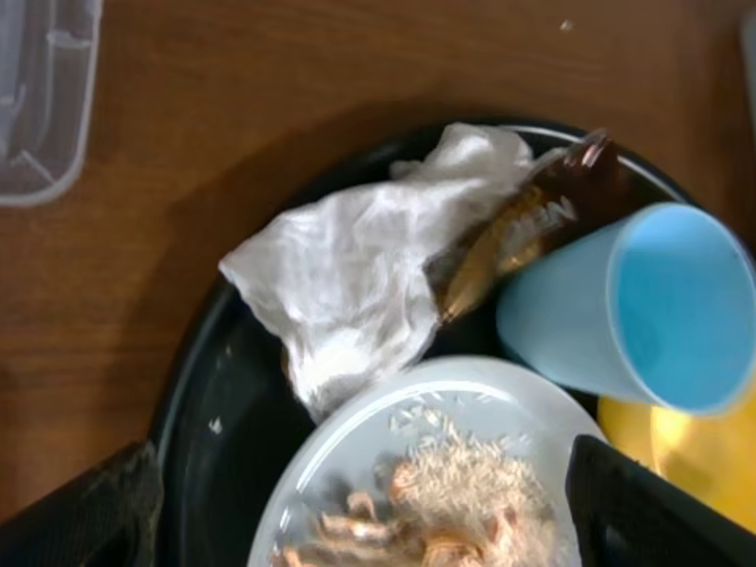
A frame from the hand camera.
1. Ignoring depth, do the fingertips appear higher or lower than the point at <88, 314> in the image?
lower
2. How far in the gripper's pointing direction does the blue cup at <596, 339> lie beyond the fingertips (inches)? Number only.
3.3
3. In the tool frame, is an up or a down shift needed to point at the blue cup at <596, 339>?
down
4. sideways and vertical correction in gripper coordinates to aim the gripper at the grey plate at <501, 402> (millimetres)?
right: 62; down: 80
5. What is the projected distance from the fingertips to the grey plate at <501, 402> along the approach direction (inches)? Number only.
4.6
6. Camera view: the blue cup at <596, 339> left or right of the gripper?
right
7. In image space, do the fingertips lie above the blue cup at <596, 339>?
no
